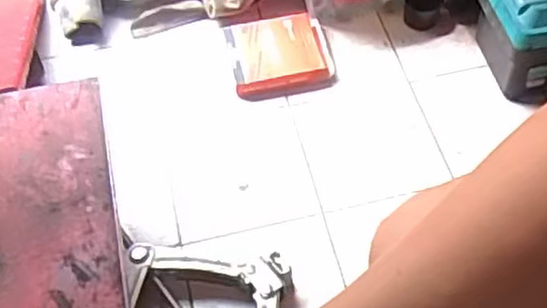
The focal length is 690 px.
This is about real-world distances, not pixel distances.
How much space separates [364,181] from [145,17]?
1.504 feet

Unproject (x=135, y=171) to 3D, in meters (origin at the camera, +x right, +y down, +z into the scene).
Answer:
(-0.195, 0.024, 0.991)

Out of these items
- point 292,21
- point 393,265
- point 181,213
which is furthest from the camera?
point 292,21

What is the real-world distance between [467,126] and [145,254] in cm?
51.0

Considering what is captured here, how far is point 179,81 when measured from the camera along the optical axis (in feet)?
3.490

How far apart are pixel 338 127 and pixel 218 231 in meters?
0.249

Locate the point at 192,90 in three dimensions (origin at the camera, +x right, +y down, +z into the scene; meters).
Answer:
(-0.123, -0.097, 1.051)

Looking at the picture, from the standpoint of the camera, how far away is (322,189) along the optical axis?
979 mm

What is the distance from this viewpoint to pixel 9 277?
0.714 metres

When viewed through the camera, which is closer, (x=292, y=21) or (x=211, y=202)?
(x=211, y=202)

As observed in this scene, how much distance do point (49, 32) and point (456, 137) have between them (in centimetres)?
66.4

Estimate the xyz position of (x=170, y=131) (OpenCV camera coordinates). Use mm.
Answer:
(-151, -34, 1023)

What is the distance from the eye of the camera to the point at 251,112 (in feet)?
3.414

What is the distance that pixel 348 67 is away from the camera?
1071 mm

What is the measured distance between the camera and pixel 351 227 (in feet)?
3.090

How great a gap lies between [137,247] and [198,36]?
1.301 ft

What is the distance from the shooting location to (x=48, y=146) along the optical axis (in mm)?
804

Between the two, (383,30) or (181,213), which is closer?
(181,213)

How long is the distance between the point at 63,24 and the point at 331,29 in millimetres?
432

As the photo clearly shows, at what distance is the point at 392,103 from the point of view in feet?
3.467

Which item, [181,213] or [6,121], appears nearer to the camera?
[6,121]

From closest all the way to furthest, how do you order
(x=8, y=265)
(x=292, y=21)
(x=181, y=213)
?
1. (x=8, y=265)
2. (x=181, y=213)
3. (x=292, y=21)

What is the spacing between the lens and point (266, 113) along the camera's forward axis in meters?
1.044
